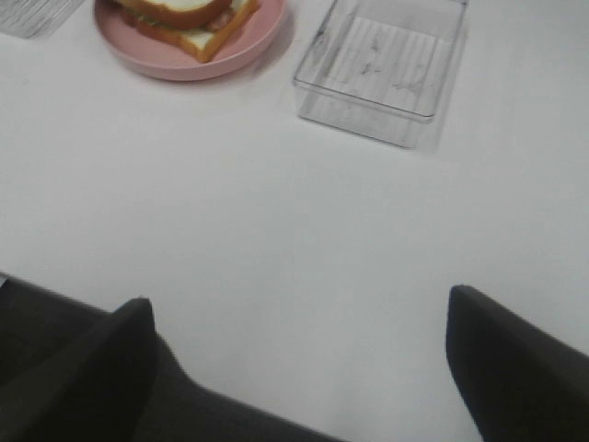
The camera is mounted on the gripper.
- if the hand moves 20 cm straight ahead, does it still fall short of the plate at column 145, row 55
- Yep
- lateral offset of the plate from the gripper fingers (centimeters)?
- Left 14.8 cm
